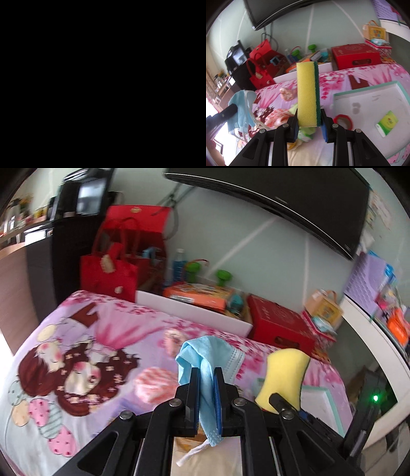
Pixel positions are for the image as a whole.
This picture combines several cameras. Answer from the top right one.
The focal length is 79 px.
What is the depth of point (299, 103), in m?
0.10
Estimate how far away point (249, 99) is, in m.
0.11
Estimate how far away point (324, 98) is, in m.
0.29
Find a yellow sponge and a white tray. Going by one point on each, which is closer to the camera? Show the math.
Yellow sponge: at (306, 94), depth: about 9.7 cm
White tray: at (371, 97), depth: about 20.5 cm
Depths: 9.7 < 20.5
Answer: yellow sponge
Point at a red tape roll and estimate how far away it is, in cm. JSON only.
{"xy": [343, 120], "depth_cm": 19.1}
